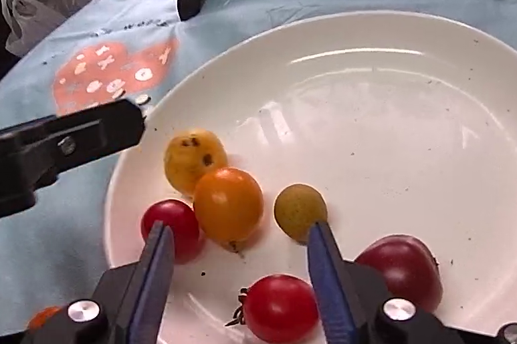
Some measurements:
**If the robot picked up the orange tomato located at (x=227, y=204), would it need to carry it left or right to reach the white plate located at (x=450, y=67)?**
right

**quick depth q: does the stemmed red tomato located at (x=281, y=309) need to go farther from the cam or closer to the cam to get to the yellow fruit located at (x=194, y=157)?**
farther

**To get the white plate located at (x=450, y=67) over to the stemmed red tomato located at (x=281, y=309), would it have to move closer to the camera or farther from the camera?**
closer

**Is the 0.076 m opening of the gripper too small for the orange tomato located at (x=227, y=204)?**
No.

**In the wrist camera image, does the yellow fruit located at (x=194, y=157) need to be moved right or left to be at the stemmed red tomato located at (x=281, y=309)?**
right

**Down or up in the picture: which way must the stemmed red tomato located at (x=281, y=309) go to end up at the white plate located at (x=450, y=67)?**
up

